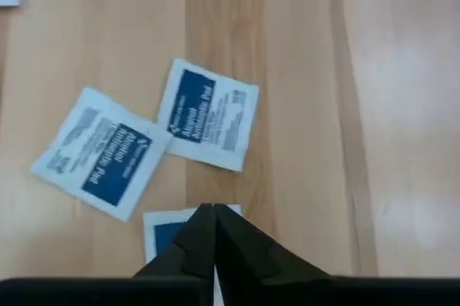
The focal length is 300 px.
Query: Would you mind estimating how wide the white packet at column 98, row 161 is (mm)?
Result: 48 millimeters
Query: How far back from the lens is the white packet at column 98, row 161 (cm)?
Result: 14.1 centimeters
